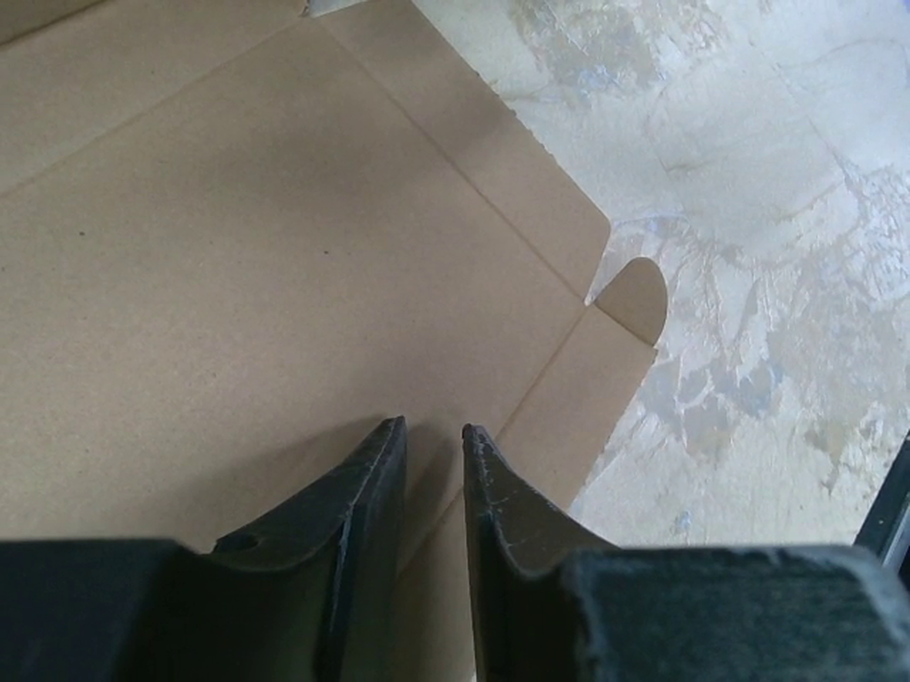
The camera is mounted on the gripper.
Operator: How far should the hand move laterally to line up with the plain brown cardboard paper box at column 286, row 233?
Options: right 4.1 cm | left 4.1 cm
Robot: left 4.1 cm
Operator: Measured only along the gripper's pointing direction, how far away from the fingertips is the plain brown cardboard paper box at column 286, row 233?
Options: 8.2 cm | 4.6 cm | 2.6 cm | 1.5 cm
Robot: 4.6 cm
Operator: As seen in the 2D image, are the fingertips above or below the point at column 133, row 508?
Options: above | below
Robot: above
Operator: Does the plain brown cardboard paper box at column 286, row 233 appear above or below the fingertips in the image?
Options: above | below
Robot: above
